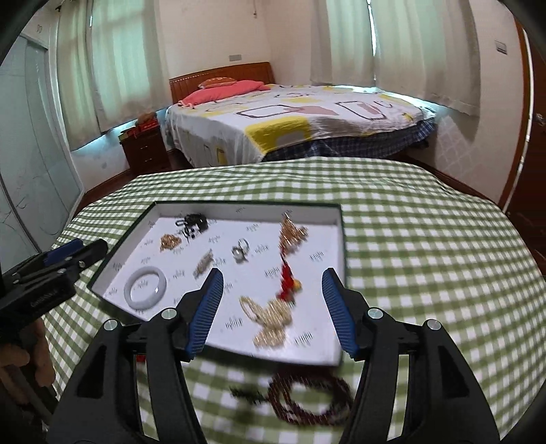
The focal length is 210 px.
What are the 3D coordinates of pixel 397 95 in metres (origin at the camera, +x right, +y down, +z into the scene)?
(0.970, -0.970, 1.217)

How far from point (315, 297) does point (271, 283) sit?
5.3 cm

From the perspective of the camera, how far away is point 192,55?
71.67 inches

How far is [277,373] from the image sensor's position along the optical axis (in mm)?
155

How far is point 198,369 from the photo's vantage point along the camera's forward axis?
0.16 metres

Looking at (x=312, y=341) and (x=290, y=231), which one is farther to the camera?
(x=290, y=231)

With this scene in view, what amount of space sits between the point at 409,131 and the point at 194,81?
229.1 centimetres

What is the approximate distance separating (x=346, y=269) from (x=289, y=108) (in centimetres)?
74.4

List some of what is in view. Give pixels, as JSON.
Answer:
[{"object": "dark red bead bracelet", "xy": [311, 398]}]

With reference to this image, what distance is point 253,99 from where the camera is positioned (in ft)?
4.11

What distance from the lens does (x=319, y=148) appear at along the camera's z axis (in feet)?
2.20

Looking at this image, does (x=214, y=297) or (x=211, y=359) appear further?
(x=211, y=359)

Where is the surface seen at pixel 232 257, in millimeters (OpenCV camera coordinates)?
(-54, 50, 274)

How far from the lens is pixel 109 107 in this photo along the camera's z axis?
1497mm

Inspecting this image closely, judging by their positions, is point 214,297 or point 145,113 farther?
point 145,113

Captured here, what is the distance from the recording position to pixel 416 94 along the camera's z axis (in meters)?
1.04

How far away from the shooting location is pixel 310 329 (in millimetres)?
186

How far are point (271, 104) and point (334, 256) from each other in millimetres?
882
